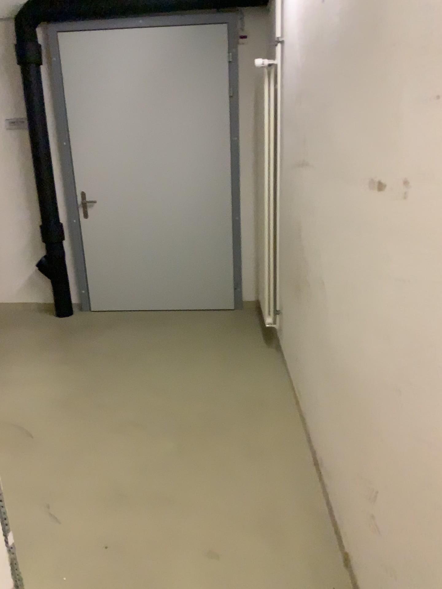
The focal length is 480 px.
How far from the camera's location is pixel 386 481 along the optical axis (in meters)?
1.27

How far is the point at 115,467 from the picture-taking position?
2.30 metres

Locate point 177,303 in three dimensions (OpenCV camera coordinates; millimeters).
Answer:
(-391, 143, 4414)

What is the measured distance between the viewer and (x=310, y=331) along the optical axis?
2342 mm

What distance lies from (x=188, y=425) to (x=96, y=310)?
215cm

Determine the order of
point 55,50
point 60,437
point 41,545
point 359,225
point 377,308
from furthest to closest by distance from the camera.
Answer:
1. point 55,50
2. point 60,437
3. point 41,545
4. point 359,225
5. point 377,308

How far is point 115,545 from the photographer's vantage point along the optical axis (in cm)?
184

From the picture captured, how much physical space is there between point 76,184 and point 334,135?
2.97 metres

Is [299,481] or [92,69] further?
[92,69]

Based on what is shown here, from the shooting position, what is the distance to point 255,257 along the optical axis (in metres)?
4.25

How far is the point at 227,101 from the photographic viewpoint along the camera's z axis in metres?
3.90

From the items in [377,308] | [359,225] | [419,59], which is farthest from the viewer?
[359,225]

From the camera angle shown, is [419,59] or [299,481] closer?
[419,59]

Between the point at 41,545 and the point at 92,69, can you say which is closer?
the point at 41,545

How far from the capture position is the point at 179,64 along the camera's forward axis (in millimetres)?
3832

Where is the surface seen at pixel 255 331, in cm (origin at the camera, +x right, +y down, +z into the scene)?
(29, 35, 393)

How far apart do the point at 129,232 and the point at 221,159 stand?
40.5 inches

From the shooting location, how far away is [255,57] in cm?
381

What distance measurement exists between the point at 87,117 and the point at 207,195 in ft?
3.86

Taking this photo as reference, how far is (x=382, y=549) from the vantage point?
1320 mm

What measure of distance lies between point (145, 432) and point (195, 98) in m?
2.66

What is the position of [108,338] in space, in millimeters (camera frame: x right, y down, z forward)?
(-900, 404, 3887)

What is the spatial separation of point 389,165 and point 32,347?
3286 millimetres
